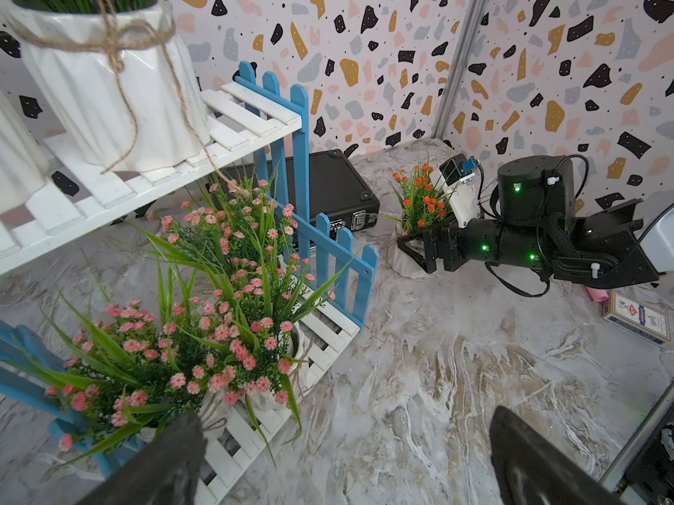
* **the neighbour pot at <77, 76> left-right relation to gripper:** left
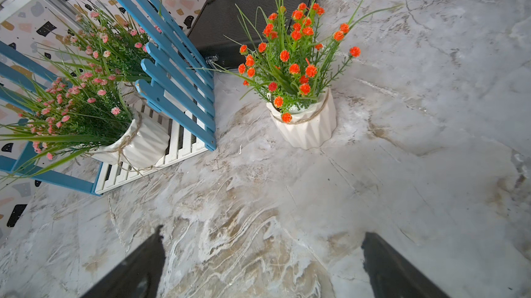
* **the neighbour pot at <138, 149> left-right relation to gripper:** left
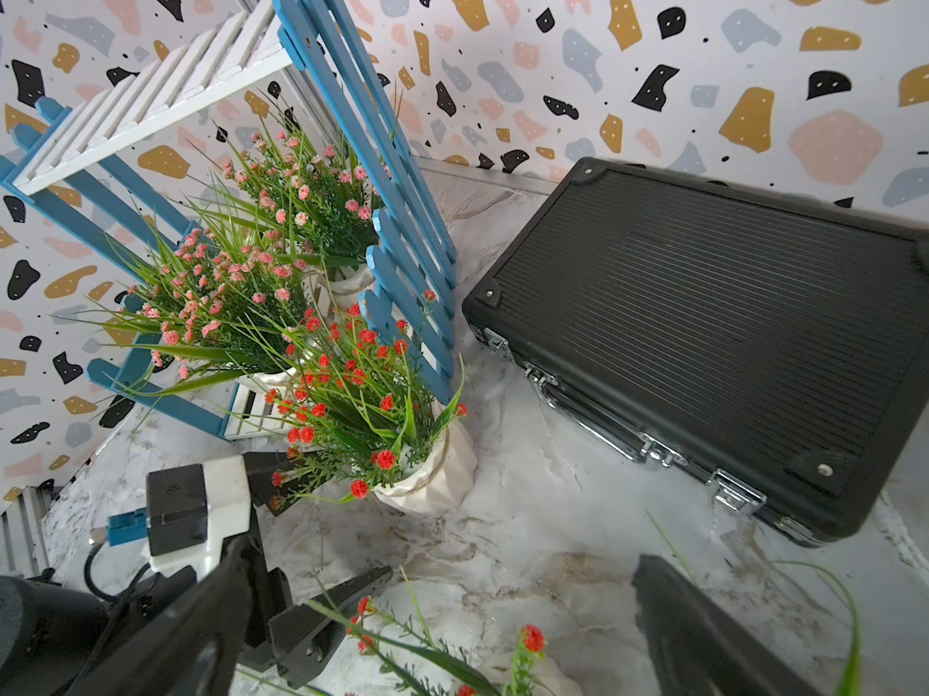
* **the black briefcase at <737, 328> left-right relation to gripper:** right
